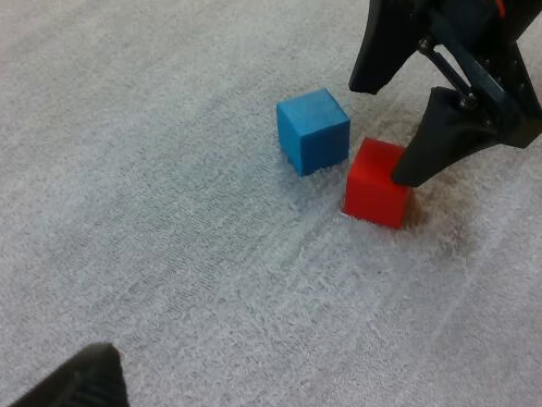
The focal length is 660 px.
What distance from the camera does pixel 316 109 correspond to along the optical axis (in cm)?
45.0

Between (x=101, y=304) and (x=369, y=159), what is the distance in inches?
7.28

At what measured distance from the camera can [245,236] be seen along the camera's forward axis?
0.424m

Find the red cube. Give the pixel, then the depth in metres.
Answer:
[378,184], 0.401 metres

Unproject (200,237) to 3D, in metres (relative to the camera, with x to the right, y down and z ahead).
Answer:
(-0.045, 0.022, 0.426)

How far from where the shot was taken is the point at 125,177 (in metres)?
0.470

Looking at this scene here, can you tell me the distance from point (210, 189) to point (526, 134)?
0.216 m

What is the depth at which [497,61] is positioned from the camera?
1.043 ft

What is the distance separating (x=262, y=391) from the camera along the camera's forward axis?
1.180 feet

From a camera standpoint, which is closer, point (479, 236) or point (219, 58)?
point (479, 236)

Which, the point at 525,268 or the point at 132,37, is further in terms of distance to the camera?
the point at 132,37

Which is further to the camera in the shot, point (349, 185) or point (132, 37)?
point (132, 37)

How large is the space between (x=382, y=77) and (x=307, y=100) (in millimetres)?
63

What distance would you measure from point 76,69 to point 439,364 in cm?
38.1

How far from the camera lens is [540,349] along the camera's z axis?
1.198 feet

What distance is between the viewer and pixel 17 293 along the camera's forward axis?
1.357ft

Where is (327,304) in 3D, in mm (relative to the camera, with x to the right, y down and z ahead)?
(33, 59, 387)

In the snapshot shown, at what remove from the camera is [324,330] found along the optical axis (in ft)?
1.242
